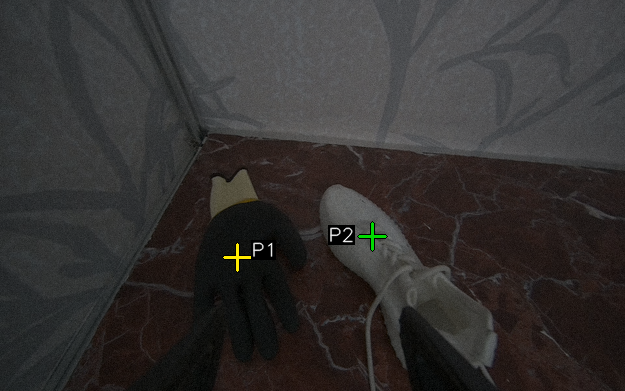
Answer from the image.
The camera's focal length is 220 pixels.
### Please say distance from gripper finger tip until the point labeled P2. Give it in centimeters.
18.2 cm.

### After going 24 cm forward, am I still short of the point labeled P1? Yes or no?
No.

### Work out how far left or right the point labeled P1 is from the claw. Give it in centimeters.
Left: 8.4 cm.

